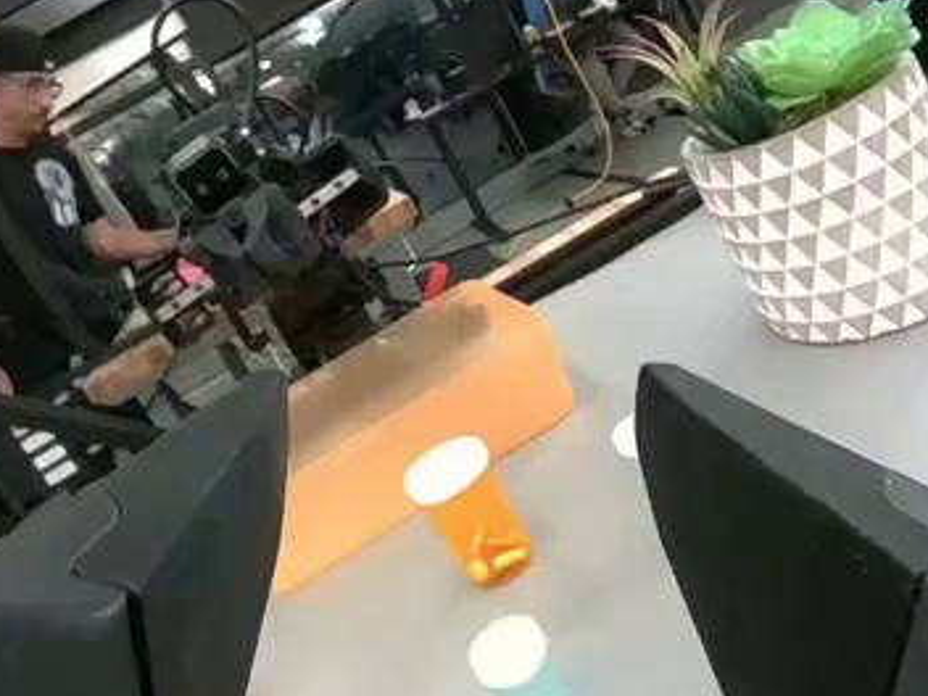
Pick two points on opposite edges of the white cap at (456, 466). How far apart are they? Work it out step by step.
Physical size ≈ 4.5 cm
Opposite edges: (407, 491), (487, 451)
Size in pixels = sqrt((487 - 407)^2 + (491 - 451)^2) = 89 px
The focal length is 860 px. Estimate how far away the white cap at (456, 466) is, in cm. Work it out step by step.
Depth = focal length * physical size / size in pixels = 860 * 4.5 / 89 = 43.5 cm
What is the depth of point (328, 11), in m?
4.243
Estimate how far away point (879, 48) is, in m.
0.418
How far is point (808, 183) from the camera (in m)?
0.430
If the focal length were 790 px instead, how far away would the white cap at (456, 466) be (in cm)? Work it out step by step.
Depth = focal length * physical size / size in pixels = 790 * 4.5 / 89 = 39.9 cm
